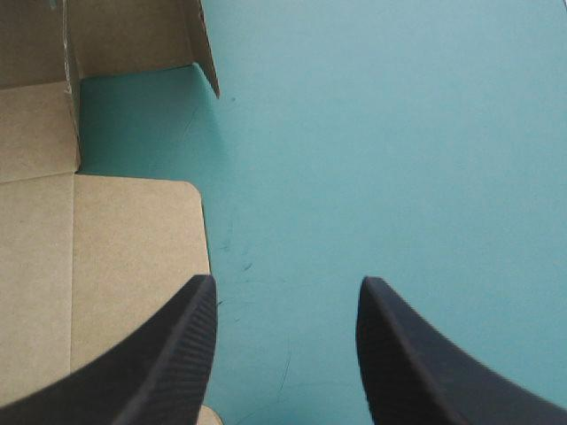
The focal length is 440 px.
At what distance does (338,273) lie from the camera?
1.039ft

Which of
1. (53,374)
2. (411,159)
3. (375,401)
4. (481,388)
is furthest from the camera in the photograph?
(411,159)

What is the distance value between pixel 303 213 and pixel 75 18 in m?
0.242

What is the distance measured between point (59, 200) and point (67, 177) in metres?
0.021

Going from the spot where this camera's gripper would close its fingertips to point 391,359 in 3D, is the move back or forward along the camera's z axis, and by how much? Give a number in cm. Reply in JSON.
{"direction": "back", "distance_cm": 3.1}

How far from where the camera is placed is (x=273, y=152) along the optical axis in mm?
363

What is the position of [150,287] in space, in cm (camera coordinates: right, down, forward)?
(-9.4, 6.8, 31.2)

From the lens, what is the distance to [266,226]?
0.336 meters

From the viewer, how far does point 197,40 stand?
1.211ft

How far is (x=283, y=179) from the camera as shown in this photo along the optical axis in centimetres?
35.1

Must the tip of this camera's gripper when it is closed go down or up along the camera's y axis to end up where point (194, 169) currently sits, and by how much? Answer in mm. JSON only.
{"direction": "up", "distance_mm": 51}

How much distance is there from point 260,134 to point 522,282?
0.764 feet

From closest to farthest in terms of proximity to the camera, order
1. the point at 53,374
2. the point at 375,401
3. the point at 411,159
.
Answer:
the point at 375,401
the point at 53,374
the point at 411,159

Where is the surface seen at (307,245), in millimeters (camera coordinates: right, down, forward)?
(19, 40, 326)

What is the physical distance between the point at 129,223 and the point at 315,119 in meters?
0.175

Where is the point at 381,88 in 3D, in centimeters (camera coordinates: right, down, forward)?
(9.0, -9.5, 40.1)

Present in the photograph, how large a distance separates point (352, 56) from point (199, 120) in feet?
0.518

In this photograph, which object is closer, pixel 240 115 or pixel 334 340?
pixel 334 340

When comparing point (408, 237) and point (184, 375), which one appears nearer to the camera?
point (184, 375)

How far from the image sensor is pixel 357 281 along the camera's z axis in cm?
31.4

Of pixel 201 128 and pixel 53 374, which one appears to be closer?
pixel 53 374

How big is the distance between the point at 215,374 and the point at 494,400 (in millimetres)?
255

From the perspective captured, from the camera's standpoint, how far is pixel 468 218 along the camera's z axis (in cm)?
34.9

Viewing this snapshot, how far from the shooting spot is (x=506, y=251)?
0.337 meters

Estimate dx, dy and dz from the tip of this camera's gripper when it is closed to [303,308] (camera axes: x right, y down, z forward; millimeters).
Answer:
(13, 50, 186)

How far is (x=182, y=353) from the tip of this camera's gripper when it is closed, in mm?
42

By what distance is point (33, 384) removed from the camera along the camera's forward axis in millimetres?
282
